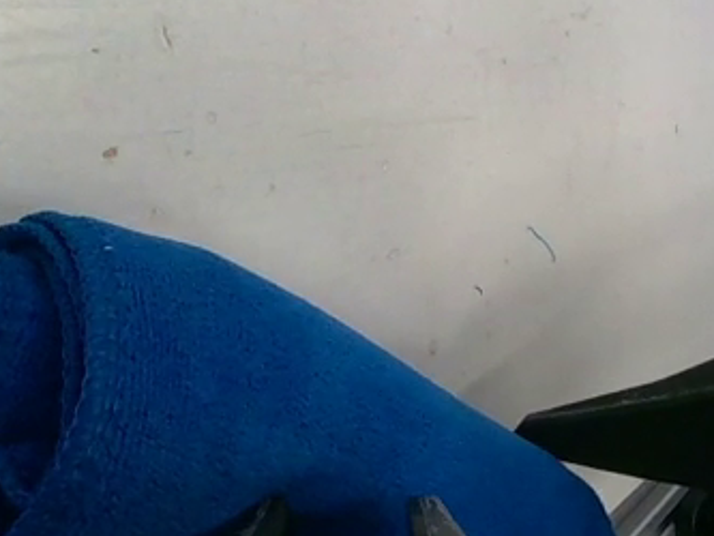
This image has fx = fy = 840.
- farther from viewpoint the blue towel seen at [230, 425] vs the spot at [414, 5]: the spot at [414, 5]
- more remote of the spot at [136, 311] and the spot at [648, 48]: the spot at [648, 48]
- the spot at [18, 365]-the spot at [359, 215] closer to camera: the spot at [18, 365]
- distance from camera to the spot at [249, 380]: 12.6 cm
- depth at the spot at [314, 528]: 13.6 cm
